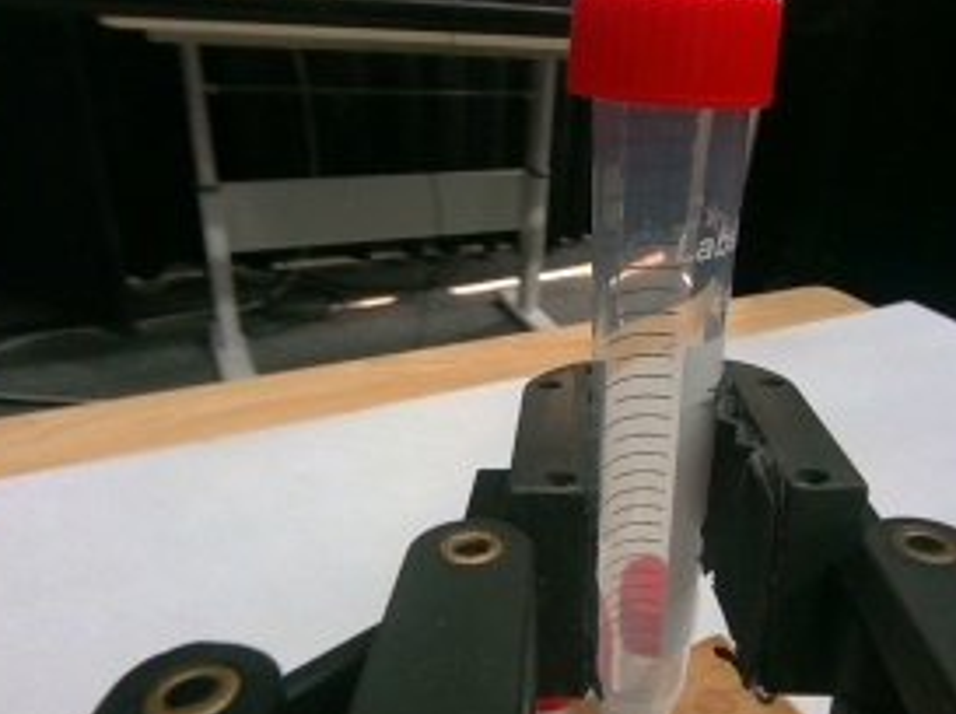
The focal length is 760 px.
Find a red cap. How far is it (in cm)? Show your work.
Pixel: (670, 40)
Endpoints: (572, 45), (775, 45)
Apparent span = 775 − 572 = 203 px
Actual span ≈ 1.9 cm
Distance from the camera = focal length × actual span ÷ apparent span = 760 × 1.9 ÷ 203 = 7.1 cm
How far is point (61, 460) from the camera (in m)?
0.404
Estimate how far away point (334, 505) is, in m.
0.372
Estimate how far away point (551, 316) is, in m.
2.078
